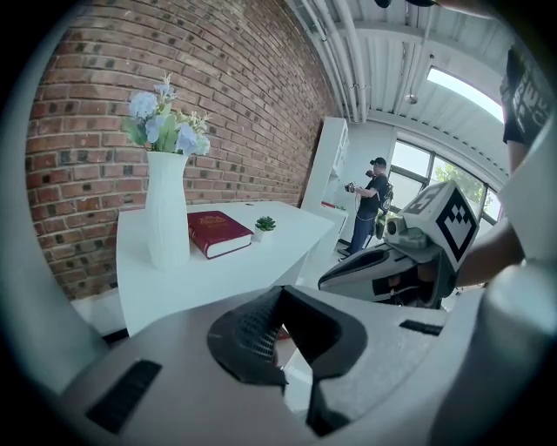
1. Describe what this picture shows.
A wide-angle gripper camera view shows a white table by a brick wall with a vase of flowers, a book and a small potted plant, while a person in a cap stands in the background.
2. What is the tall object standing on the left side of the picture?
It is a white vase holding flowers.
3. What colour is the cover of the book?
The book's cover is dark red.
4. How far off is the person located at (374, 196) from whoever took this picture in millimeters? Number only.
1559
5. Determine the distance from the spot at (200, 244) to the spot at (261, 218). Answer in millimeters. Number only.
222
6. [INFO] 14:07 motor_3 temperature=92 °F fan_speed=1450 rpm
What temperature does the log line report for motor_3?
The log line reports a temperature of 92 °F.
